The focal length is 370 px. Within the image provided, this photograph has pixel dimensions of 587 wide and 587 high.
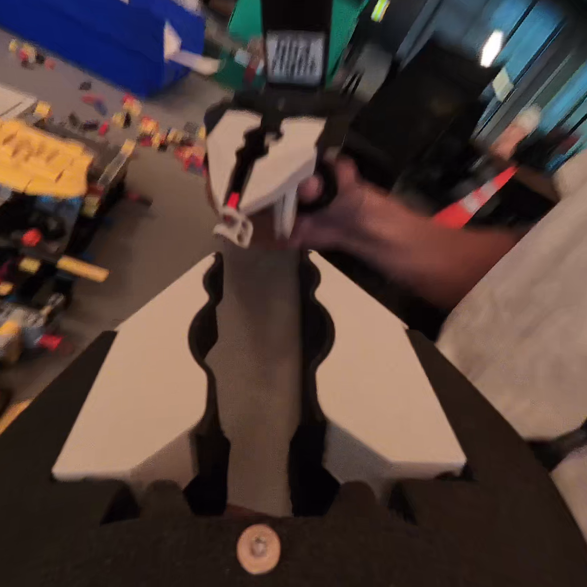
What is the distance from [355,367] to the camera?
8.5cm

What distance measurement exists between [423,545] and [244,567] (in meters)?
0.024

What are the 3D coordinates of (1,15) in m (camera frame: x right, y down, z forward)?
(-0.360, -0.342, 0.427)

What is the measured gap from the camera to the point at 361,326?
0.097 metres

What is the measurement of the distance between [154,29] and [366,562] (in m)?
0.542

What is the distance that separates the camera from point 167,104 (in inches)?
20.38

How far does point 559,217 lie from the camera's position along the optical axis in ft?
1.031

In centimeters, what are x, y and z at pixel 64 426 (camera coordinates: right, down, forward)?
(-4.3, 2.5, 6.7)

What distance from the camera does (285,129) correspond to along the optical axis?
0.213 m

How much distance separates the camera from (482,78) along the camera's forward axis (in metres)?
1.118

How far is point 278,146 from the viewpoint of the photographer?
0.635 feet

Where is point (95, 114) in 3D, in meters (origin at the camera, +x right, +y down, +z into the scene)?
(-0.220, -0.198, 0.392)

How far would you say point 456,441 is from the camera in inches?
2.77

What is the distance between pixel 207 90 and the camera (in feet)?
2.164

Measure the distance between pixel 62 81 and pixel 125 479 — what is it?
20.01 inches
